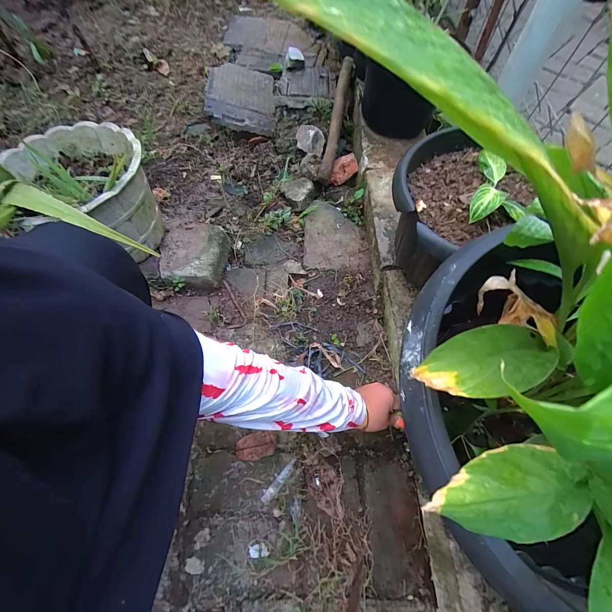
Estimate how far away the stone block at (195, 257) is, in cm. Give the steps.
Endpoints: (160, 251), (231, 251)
Actual size ≈ 18.0 cm
Size in pixels = 231 − 160 = 71 px
Focal length ≈ 300 px
Distance = focal length × actual size ÷ size in pixels = 300 × 18.0 ÷ 71 = 76.1 cm
